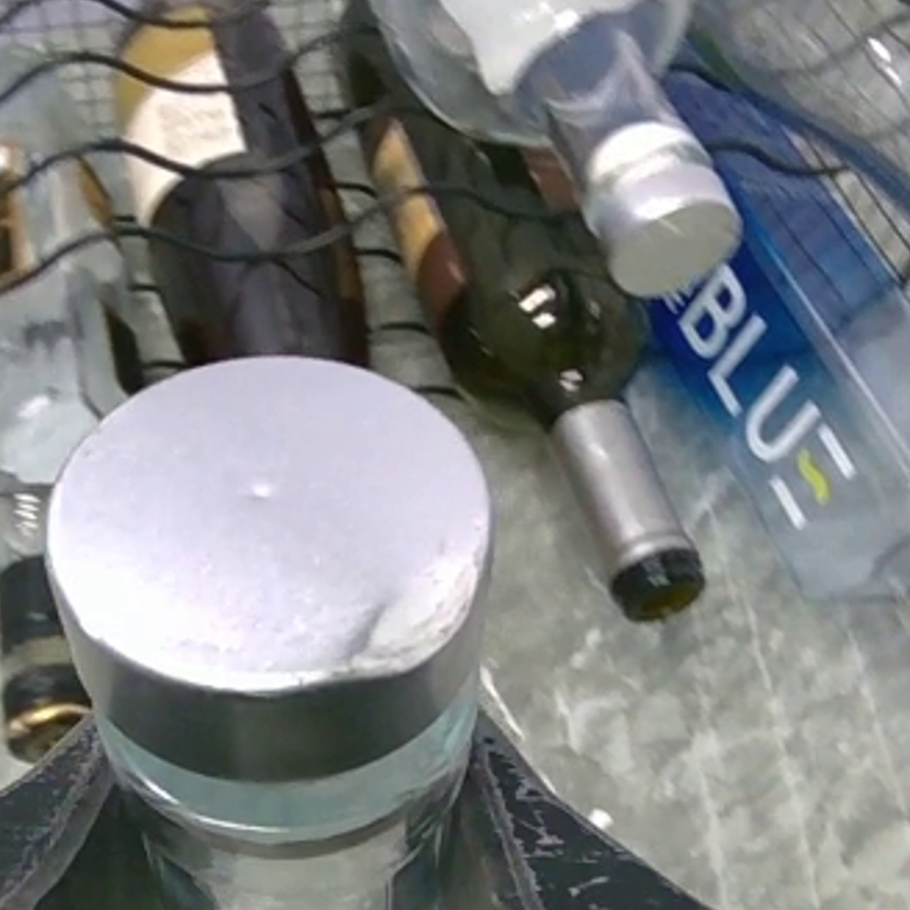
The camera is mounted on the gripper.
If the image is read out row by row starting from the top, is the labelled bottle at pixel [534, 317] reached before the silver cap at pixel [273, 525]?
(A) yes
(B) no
(A) yes
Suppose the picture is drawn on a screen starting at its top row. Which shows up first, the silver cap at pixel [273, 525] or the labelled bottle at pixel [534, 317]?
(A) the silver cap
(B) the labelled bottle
(B) the labelled bottle
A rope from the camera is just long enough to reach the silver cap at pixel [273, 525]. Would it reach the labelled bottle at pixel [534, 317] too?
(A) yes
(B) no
(B) no
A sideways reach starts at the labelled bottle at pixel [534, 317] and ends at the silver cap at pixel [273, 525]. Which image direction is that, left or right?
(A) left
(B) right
(A) left
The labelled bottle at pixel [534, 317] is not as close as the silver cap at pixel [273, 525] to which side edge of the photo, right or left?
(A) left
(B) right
(A) left
